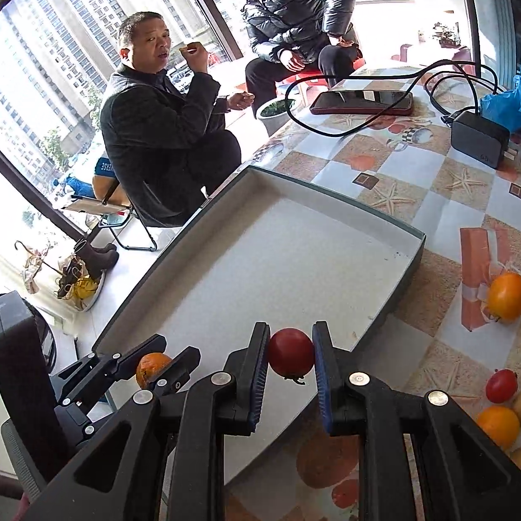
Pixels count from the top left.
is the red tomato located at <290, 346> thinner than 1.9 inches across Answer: Yes.
